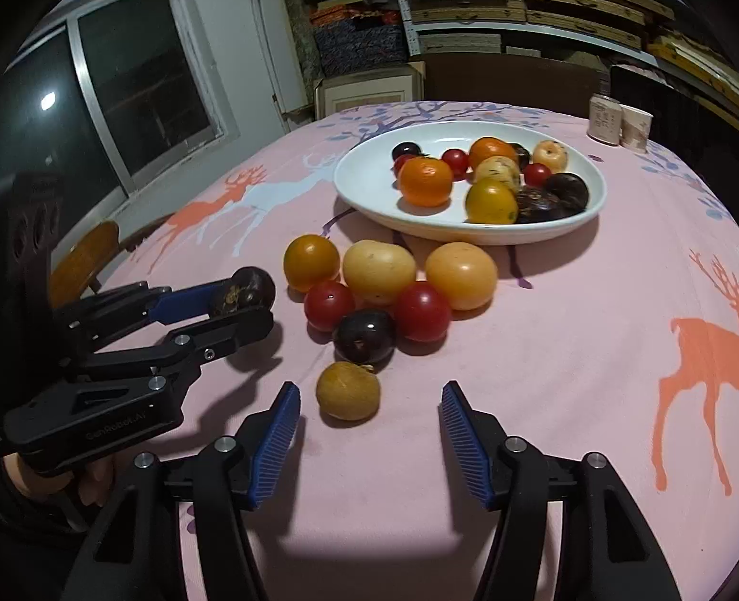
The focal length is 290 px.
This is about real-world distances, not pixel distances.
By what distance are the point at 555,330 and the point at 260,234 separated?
0.851 ft

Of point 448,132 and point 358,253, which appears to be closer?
point 358,253

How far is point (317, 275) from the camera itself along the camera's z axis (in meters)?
0.180

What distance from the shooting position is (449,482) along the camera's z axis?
0.102m

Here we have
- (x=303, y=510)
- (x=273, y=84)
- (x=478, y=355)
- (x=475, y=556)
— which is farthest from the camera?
(x=273, y=84)

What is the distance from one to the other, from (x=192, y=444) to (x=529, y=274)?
0.763ft

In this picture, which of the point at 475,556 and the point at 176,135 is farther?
the point at 176,135

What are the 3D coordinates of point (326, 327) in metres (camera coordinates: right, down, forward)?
(-0.023, 0.014, 0.159)

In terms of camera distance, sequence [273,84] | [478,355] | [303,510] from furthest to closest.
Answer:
[273,84]
[478,355]
[303,510]

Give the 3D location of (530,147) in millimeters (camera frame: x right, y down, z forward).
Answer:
(188, -183, 275)

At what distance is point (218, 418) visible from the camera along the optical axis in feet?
0.462

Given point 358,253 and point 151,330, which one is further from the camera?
point 151,330

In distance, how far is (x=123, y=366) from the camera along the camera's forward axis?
3.11 inches

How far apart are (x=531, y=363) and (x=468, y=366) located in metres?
0.034

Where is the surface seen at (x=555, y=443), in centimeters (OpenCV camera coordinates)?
(8.3, 6.3, 10.1)

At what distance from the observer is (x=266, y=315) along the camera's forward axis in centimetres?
13.8

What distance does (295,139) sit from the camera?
496 millimetres

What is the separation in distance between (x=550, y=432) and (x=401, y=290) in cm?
10.5

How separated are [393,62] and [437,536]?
5.721ft

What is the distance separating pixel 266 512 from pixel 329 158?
16.23 inches

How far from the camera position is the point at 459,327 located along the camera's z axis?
0.156 meters

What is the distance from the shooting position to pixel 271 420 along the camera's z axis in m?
0.087

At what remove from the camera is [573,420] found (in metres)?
0.105
